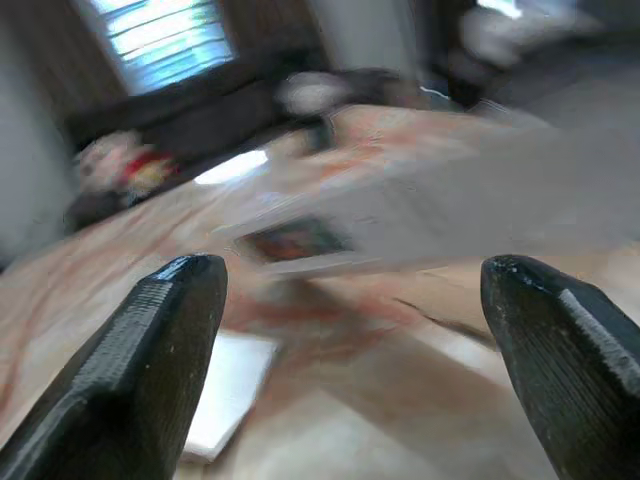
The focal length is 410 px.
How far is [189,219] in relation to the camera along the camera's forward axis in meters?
0.72

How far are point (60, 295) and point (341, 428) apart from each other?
0.54 m

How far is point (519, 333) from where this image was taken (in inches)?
3.25

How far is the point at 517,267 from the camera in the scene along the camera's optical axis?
8.5cm

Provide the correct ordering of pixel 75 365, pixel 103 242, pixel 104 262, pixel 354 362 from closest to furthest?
1. pixel 75 365
2. pixel 354 362
3. pixel 104 262
4. pixel 103 242

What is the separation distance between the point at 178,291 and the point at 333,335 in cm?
26.8

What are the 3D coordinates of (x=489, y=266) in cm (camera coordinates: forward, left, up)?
(9.5, -3.9, -0.6)

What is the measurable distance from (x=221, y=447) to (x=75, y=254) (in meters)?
0.69

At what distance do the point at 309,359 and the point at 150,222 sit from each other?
0.59m

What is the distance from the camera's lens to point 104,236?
82.3 cm

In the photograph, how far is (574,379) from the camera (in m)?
0.07

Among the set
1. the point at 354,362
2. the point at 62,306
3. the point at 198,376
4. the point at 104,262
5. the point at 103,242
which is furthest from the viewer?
the point at 103,242

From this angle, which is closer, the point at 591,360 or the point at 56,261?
the point at 591,360

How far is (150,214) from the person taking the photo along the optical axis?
2.726 feet

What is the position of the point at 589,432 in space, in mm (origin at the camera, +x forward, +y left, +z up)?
(64, -42, -30)

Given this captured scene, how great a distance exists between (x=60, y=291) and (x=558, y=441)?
0.71m

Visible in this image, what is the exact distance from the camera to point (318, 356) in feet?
1.03

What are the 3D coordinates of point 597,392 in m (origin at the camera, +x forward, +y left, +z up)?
(0.061, -0.041, -0.023)

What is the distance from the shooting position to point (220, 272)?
97mm

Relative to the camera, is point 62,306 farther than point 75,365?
Yes

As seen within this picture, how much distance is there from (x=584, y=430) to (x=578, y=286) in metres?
0.02

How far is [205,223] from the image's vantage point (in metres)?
0.67

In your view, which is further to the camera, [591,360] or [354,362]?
[354,362]
